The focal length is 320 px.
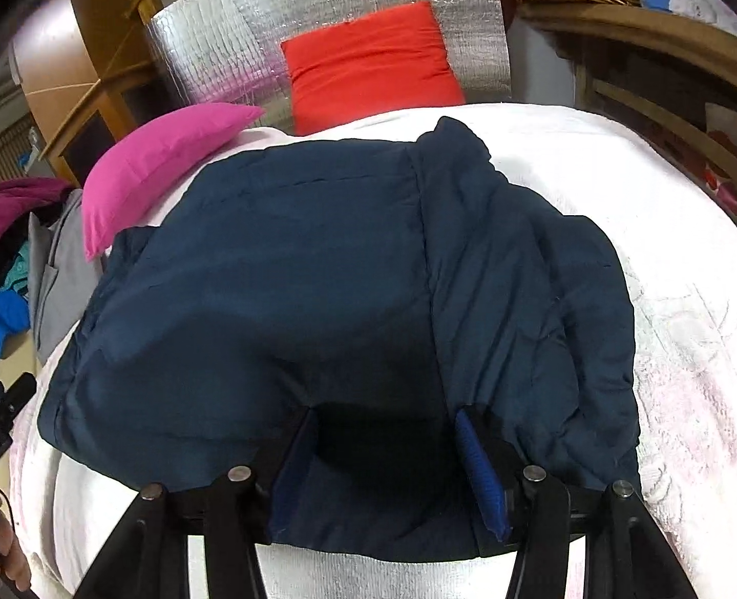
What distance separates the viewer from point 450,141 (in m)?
0.218

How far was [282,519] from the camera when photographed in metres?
0.063

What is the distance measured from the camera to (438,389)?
114 mm

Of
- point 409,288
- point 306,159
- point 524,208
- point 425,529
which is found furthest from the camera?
point 306,159

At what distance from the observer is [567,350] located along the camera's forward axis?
4.14 inches

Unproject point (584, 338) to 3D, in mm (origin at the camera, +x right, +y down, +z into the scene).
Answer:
(88, 14, 106)

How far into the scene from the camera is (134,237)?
314 millimetres

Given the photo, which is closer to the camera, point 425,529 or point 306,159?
point 425,529

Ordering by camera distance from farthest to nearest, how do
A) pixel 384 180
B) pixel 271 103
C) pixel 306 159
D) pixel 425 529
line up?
pixel 271 103, pixel 306 159, pixel 384 180, pixel 425 529

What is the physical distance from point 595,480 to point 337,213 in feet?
0.623

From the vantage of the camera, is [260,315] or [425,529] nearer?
[425,529]

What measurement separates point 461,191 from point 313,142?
0.540 ft

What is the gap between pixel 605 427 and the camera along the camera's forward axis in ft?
0.285

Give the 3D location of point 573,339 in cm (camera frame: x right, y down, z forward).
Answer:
(8.4, 1.5, 10.8)

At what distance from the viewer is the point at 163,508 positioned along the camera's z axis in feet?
0.169

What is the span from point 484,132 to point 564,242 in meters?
0.328

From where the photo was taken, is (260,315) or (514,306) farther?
(260,315)

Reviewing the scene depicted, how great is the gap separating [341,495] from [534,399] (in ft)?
0.260

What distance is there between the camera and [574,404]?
0.308 feet

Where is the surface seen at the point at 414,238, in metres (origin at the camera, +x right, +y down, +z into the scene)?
(0.023, -0.031, 0.158)

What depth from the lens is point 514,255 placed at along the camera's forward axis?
131mm

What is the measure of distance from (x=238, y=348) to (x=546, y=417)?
13.2cm

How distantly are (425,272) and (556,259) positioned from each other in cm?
6.8
